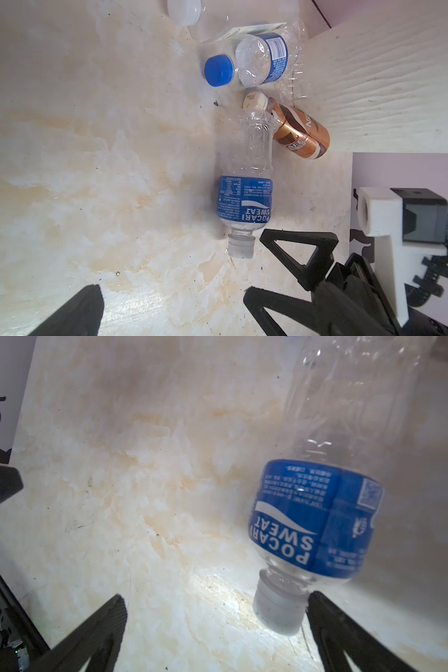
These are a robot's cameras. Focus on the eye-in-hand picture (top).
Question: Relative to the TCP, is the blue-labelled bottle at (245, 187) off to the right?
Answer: Yes.

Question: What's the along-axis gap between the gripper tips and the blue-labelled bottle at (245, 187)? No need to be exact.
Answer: 6 in.

